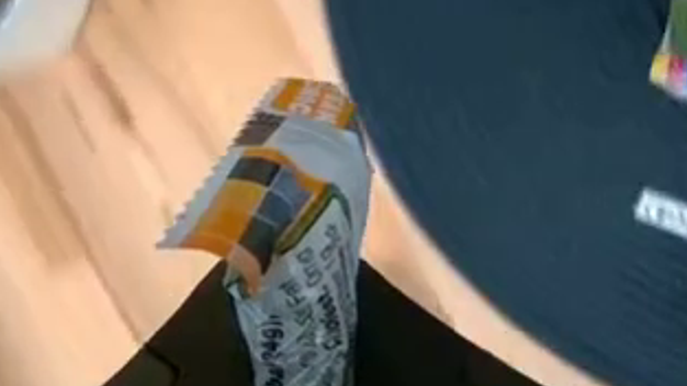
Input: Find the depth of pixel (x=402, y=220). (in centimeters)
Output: 28 centimeters
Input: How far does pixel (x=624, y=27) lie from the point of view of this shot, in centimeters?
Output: 25 centimeters
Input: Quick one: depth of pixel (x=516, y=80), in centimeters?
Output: 26 centimeters
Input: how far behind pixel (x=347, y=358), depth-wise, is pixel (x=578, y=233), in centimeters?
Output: 18 centimeters
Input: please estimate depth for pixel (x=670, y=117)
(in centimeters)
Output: 25 centimeters
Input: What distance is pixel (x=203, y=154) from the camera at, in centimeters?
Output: 29 centimeters
